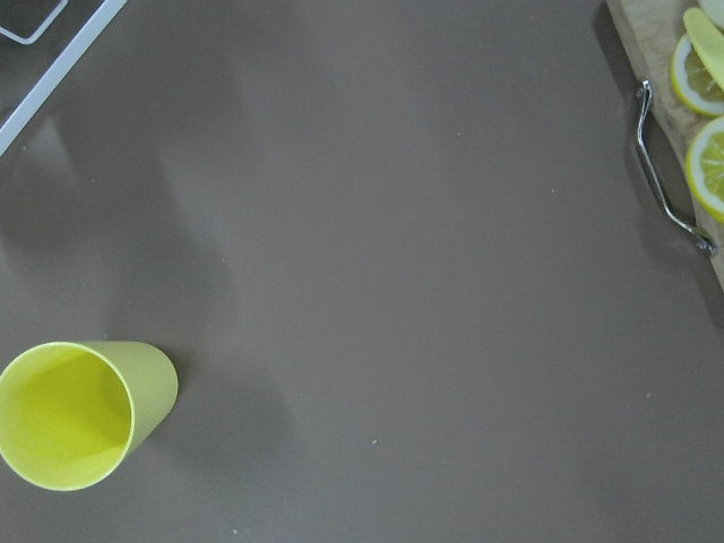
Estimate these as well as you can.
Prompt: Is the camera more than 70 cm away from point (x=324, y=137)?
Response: no

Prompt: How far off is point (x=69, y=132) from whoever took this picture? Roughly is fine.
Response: roughly 35 cm

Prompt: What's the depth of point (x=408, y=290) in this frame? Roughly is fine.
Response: roughly 34 cm

